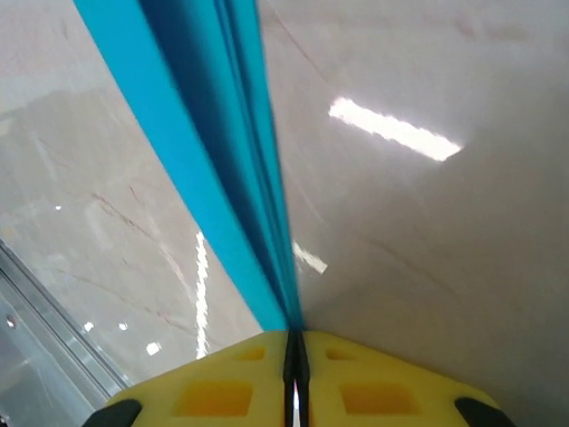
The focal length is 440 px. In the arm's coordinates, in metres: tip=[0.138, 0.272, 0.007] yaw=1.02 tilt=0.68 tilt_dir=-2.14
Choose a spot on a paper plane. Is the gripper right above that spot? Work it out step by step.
Paper plane: at (189, 86)
Going straight down, the gripper lands at: (301, 348)
Offset right in the picture ≈ -0.024 m
Offset up in the picture ≈ 0.054 m
Picture right, in the arm's axes = (cos(yaw), sin(yaw)) = (cos(1.02), sin(1.02)) = (0.523, 0.852)
Picture up, in the arm's axes = (-sin(yaw), cos(yaw)) = (-0.852, 0.523)
Move = offset right · picture right + offset up · picture up = -0.024 · (0.523, 0.852) + 0.054 · (-0.852, 0.523) = (-0.059, 0.008) m
Target = tip + move = (0.138, 0.272) + (-0.059, 0.008) = (0.079, 0.280) m
Distance to move = √((-0.059)² + 0.008²) = 0.060 m
Lined up (within 0.02 m)? 0.060 ≥ 0.02, so no
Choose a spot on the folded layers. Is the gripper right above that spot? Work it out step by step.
Folded layers: at (266, 255)
Going straight down, the gripper lands at: (301, 348)
Offset right in the picture ≈ -0.007 m
Offset up in the picture ≈ 0.021 m
Picture right, in the arm's axes = (cos(yaw), sin(yaw)) = (cos(1.02), sin(1.02)) = (0.523, 0.852)
Picture up, in the arm's axes = (-sin(yaw), cos(yaw)) = (-0.852, 0.523)
Move = offset right · picture right + offset up · picture up = -0.007 · (0.523, 0.852) + 0.021 · (-0.852, 0.523) = (-0.022, 0.005) m
Target = tip + move = (0.138, 0.272) + (-0.022, 0.005) = (0.116, 0.277) m
Distance to move = √((-0.022)² + 0.005²) = 0.023 m
Lined up (within 0.02 m)? 0.023 ≥ 0.02, so no
